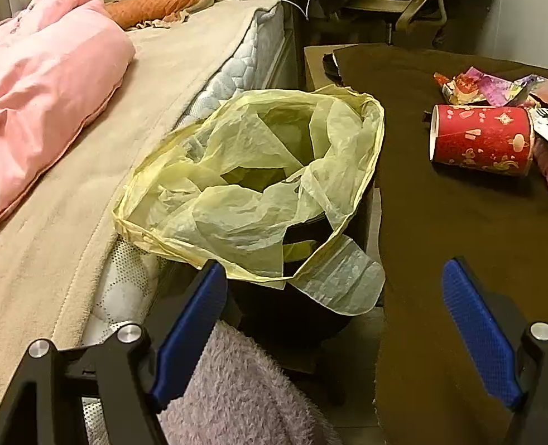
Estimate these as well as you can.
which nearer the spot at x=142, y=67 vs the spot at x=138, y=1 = the spot at x=142, y=67
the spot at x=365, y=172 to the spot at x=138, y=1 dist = 1120 millimetres
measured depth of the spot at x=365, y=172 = 288 millimetres
